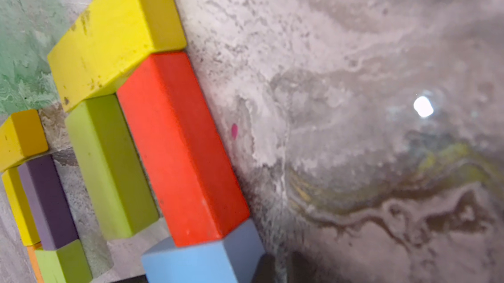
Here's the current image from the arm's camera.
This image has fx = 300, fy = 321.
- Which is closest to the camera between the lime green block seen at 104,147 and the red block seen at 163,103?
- the red block
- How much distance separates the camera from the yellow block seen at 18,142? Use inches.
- It's 8.1 inches away.
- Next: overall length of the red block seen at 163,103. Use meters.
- Somewhere around 0.059 meters.
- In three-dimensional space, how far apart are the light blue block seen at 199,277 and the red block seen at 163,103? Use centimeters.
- About 5.7 centimeters apart.
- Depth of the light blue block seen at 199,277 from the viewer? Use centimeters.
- About 10.3 centimeters.
